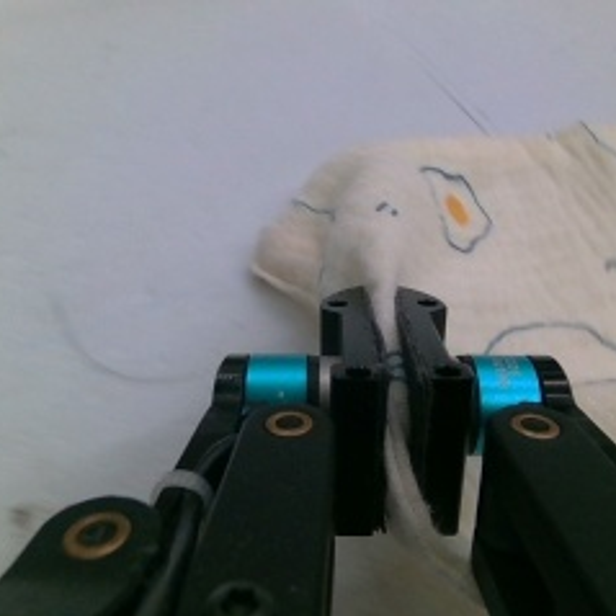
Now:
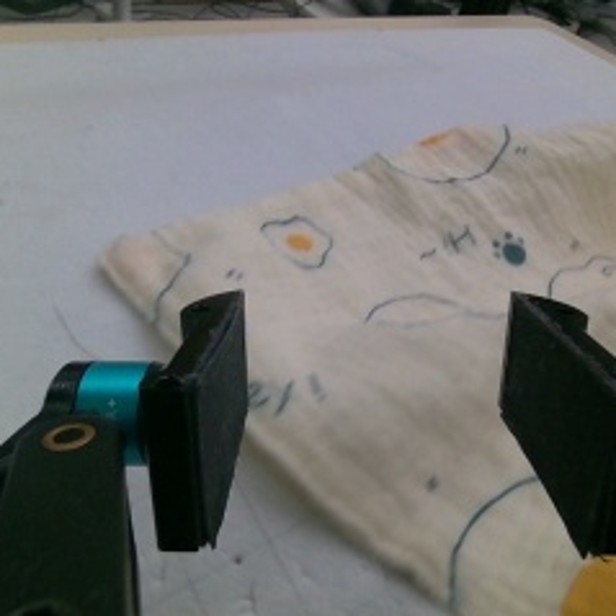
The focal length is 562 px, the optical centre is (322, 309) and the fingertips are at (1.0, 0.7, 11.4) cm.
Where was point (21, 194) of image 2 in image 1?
[24, 141]
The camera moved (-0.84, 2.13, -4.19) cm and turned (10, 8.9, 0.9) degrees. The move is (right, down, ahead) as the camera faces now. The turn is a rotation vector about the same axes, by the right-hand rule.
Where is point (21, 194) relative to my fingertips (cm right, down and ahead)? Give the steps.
In image 1: (24, 141)
Lens distortion: small
Corrected for the turn = (24, 141) rotated by (-10, -8.9, -0.9) degrees = (-87, 238)
Shift in x = -87 - 21 = -108 px
Pixels from centre = -87 - 322 = -409 px
Depth = (focal length * move right - pixels from centre * move ahead) / shift = (562 * (-0.84) - (-409) * (-4.19)) / (-108) = (-472.08 - 1713.71) / (-108) = -2185.79 / (-108) = 20.2 cm
Right of the camera = (x - centre x) * depth / focal length = (21 - 322) * 20.2 / 562 = -10.8 cm
Down from the camera = (y - centre y) * depth / focal length = (194 - 309) * 20.2 / 562 = -4.1 cm
From the fingertips = (right, down, depth) - fingertips = (-10.8, -4.1, 20.2) - (1.0, 0.7, 11.4) = (-11.8, -4.8, 8.8) cm
Between the fingers? no
